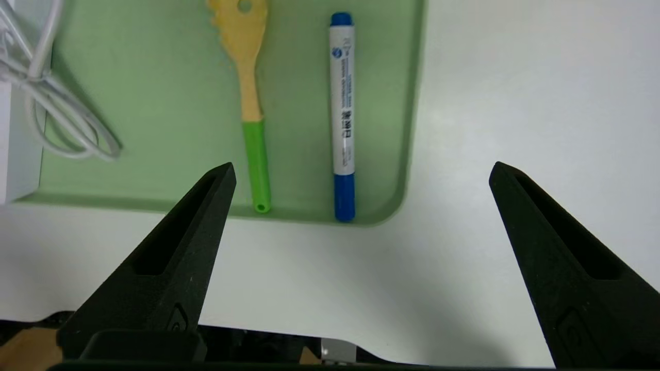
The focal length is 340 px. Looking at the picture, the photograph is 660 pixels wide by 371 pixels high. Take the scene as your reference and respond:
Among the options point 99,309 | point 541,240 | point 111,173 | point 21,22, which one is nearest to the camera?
point 99,309

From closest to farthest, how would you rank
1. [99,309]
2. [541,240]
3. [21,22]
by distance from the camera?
[99,309] < [541,240] < [21,22]

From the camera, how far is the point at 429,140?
0.813ft

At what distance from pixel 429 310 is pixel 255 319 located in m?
0.17

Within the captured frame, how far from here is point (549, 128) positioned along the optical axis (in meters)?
0.23

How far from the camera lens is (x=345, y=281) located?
30.8cm

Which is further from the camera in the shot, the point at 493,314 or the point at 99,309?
the point at 493,314

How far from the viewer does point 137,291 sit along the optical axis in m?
0.07

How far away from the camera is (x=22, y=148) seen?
26.4 centimetres

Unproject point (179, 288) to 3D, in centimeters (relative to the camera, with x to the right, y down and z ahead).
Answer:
(-3.4, 2.3, 7.5)

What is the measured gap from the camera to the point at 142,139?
0.27m

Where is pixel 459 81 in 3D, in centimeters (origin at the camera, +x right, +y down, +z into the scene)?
(8.7, -7.3, 23.0)

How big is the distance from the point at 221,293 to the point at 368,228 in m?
0.17

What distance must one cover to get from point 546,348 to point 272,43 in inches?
14.21

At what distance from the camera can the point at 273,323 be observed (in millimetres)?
341

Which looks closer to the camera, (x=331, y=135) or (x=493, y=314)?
(x=331, y=135)

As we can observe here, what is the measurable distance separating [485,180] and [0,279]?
496mm

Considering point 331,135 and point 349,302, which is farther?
point 349,302

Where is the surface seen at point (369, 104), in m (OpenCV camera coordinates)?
(0.027, -0.060, 0.240)

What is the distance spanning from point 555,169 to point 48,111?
0.38m

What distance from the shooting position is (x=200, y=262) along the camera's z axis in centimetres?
8.8

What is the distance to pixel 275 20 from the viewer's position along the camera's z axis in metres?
0.23

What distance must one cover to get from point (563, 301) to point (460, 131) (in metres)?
0.18
